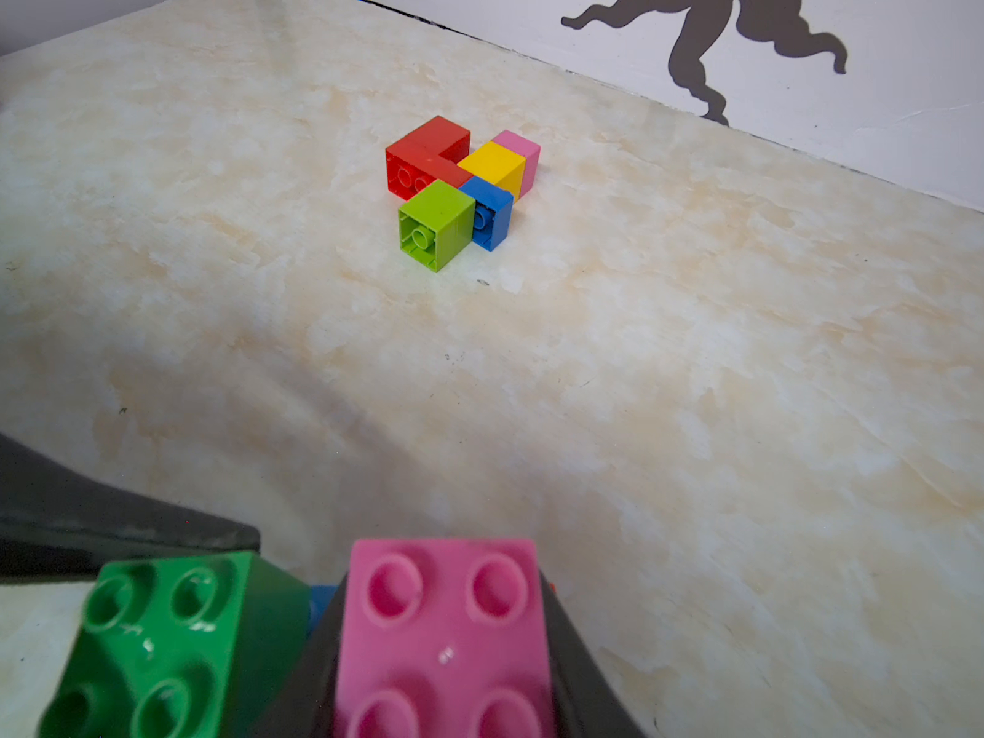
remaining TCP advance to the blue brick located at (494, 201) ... 21.1 cm
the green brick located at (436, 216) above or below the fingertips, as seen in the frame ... above
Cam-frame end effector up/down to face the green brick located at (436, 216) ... up
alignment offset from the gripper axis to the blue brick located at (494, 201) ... right 2.9 cm; up 5.2 cm
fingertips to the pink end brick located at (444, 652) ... 3.4 cm
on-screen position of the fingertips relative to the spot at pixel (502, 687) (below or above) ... above
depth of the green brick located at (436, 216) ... 24.9 cm
